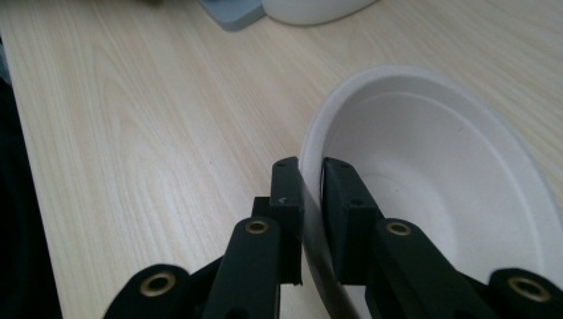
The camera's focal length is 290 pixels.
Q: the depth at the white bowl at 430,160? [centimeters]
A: around 17cm
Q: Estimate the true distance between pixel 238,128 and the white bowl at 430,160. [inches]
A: around 5in
